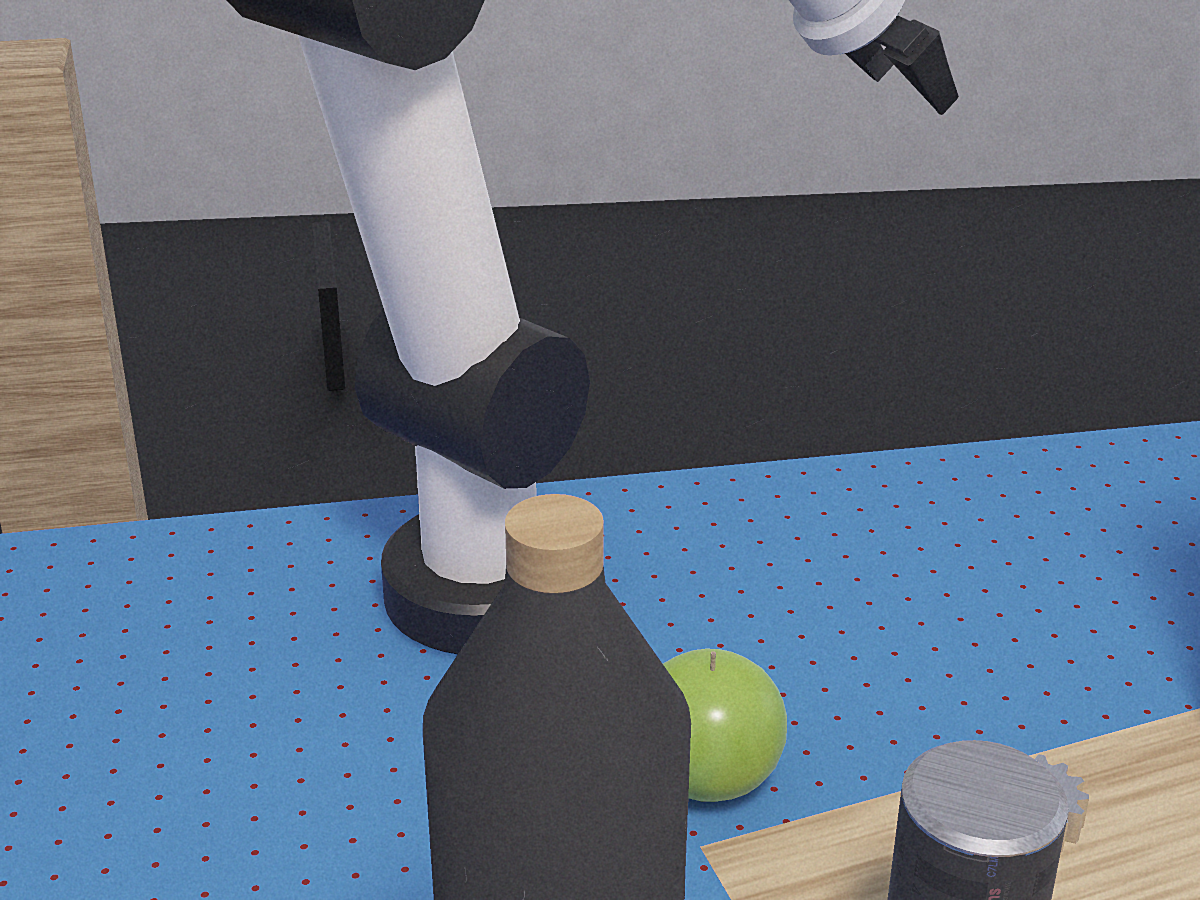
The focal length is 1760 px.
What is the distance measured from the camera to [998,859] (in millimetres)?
685

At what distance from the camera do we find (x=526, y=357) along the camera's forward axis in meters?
0.89

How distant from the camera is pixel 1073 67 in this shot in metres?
3.64

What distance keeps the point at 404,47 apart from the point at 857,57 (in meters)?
0.55

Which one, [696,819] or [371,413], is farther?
[371,413]

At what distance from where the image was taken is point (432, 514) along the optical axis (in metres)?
0.96

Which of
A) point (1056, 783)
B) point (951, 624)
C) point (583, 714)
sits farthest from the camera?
point (951, 624)

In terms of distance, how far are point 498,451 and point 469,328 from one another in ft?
0.22

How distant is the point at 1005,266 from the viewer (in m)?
3.44

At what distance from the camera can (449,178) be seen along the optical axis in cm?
82.4

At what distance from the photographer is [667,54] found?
11.599 ft

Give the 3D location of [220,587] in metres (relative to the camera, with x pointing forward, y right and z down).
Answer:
(1.028, -0.221, 0.080)

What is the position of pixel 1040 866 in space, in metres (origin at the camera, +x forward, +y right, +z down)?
(0.695, 0.173, 0.164)

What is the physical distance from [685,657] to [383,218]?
0.26 m

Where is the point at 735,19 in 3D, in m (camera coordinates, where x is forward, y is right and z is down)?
(3.512, 0.270, -0.857)

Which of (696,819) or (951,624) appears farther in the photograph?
(951,624)

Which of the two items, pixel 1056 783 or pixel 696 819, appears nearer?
pixel 1056 783

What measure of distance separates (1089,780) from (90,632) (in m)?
0.55

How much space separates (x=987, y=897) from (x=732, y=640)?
12.17 inches

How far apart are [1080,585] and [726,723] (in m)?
0.30

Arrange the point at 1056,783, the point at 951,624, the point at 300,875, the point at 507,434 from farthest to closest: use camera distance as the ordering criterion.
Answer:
the point at 951,624 > the point at 507,434 > the point at 300,875 > the point at 1056,783

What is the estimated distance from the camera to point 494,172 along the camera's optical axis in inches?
142.95

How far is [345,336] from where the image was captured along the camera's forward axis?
125.72 inches
